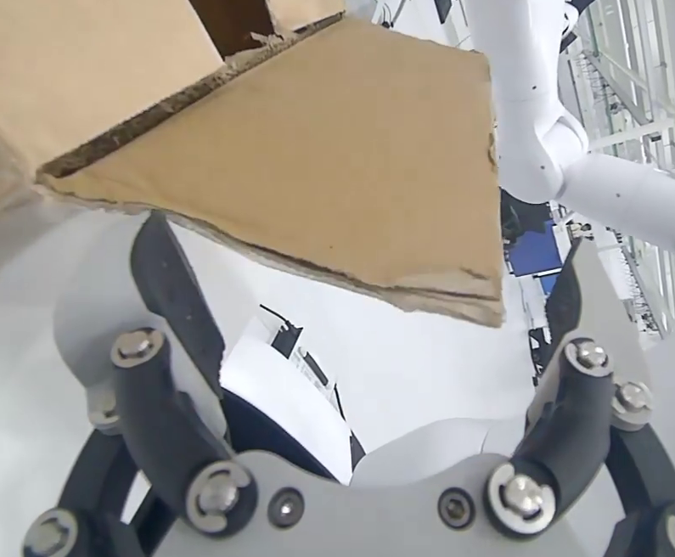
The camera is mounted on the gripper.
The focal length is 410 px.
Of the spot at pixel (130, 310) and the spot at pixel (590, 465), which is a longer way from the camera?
The spot at pixel (130, 310).
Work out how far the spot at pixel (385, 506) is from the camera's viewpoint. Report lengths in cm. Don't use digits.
Six centimetres.
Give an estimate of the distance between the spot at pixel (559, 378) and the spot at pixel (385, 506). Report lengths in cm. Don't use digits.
Four centimetres.
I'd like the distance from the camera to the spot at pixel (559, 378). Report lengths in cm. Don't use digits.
Eight centimetres.
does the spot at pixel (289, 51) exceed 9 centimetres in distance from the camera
Yes.
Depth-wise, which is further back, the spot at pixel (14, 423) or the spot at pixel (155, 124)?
The spot at pixel (14, 423).
